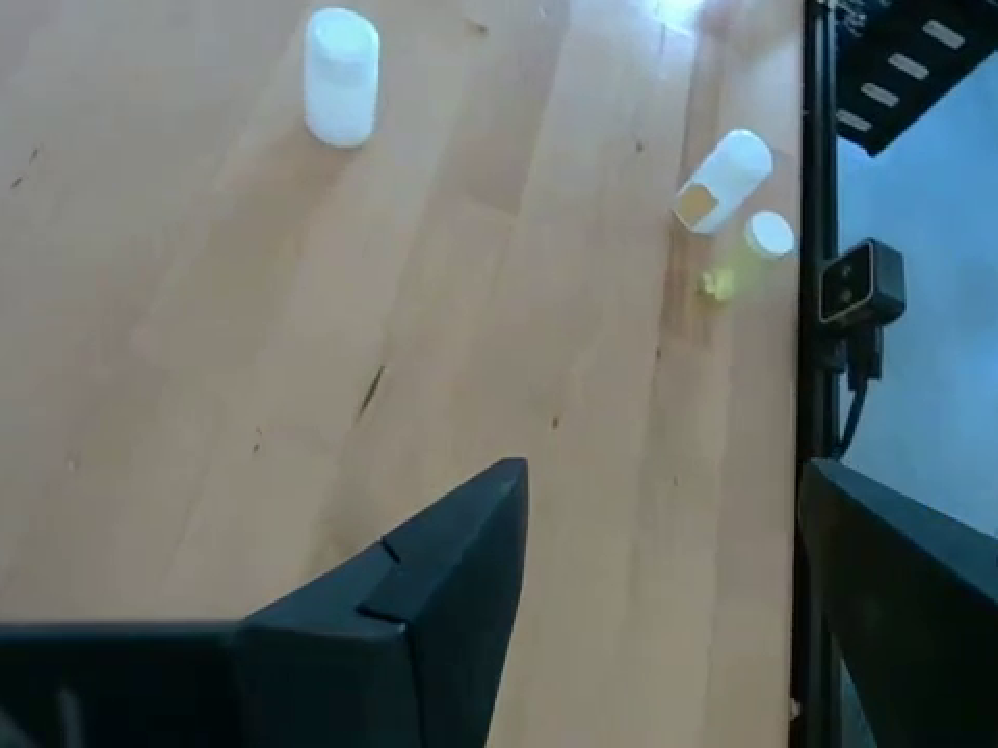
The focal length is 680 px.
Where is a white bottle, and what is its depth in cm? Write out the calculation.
Location: (342, 42)
Edges: (304, 77), (377, 77)
Apparent span = 377 - 304 = 73 px
Real span ~ 3.3 cm
Depth = focal length * real span / apparent span = 680 * 3.3 / 73 = 30.7 cm
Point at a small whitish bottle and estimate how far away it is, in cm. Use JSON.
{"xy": [753, 256], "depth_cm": 36.1}
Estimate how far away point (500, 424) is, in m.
0.329
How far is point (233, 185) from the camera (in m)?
0.321
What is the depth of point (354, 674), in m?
0.054
